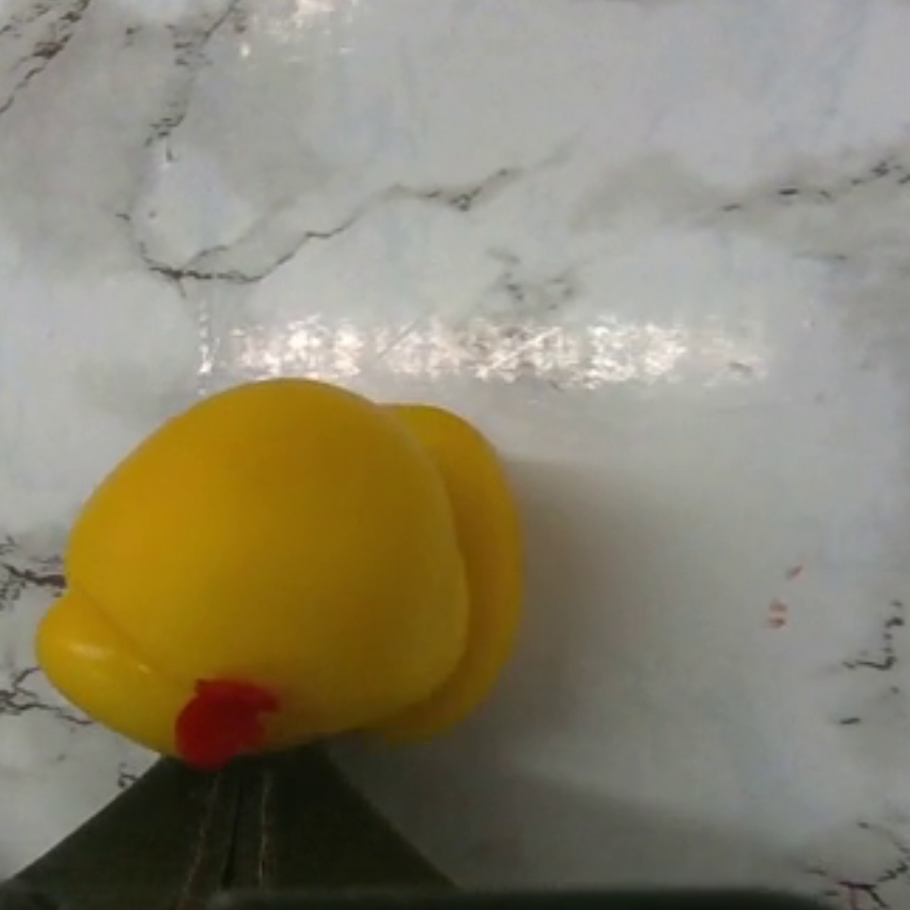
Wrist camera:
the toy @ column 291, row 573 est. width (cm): 3.4
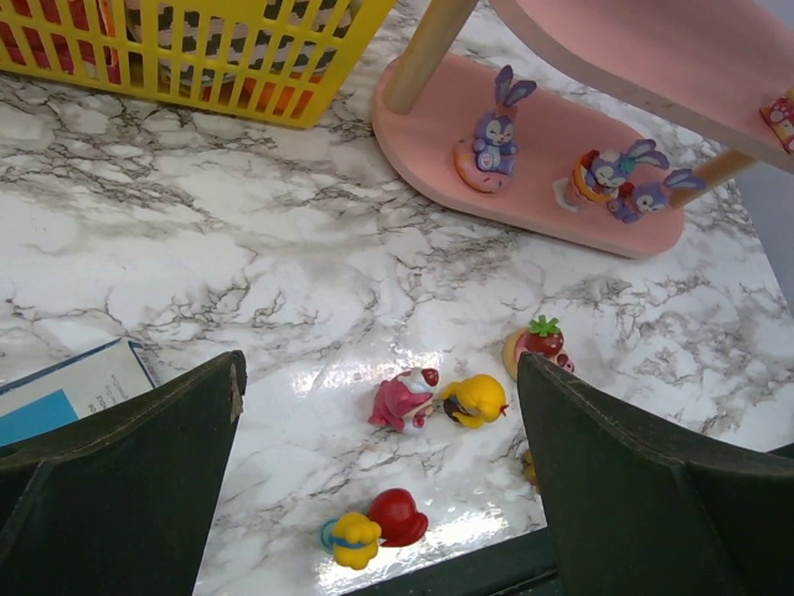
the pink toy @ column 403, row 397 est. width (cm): 4.1
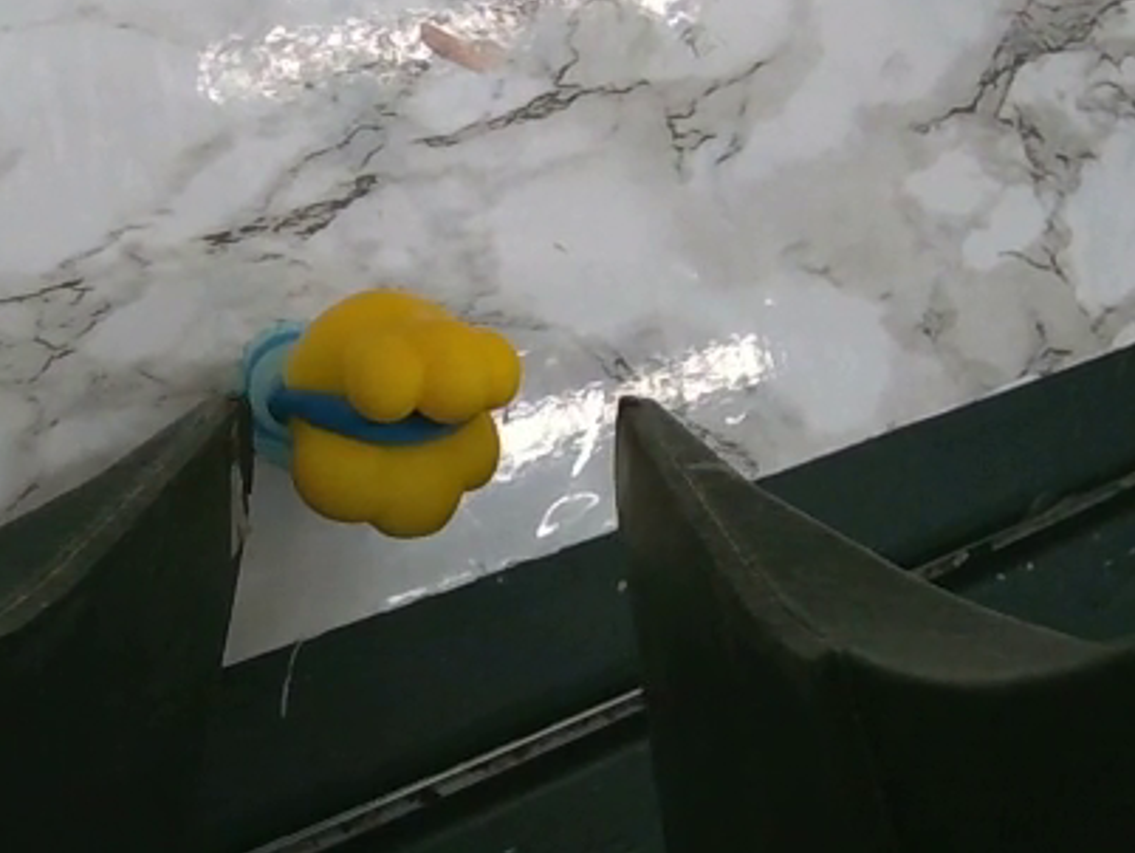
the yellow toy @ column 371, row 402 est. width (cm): 3.0
